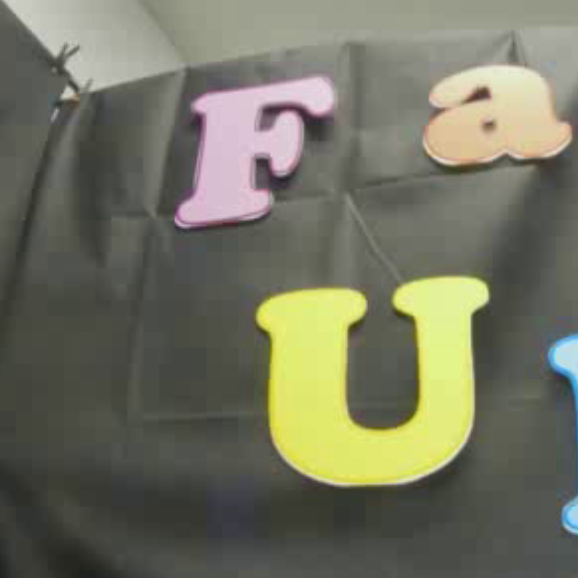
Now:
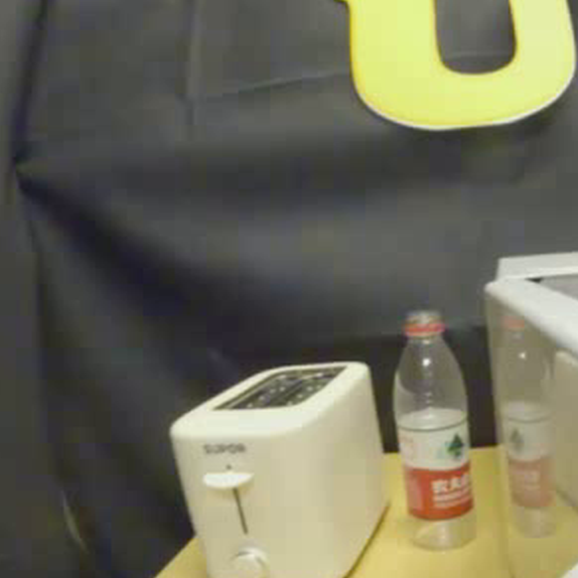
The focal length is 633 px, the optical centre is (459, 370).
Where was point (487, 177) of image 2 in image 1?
[391, 528]
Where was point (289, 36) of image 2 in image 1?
[223, 354]
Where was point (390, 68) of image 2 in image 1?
[302, 417]
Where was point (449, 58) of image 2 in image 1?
[356, 410]
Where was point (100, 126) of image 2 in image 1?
[55, 425]
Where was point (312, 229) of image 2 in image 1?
[228, 560]
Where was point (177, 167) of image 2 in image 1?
[116, 482]
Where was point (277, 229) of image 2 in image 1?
[197, 555]
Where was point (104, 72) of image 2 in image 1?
[61, 371]
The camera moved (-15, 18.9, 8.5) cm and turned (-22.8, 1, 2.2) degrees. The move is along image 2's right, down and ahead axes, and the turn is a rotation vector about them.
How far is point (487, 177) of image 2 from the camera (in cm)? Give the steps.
In image 1: (391, 528)
Lens distortion: too large to triangulate
Depth by eye ≈ 79.9 cm
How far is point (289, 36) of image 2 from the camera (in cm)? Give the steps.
In image 1: (223, 354)
Lens distortion: too large to triangulate
Depth by eye ≈ 76.6 cm
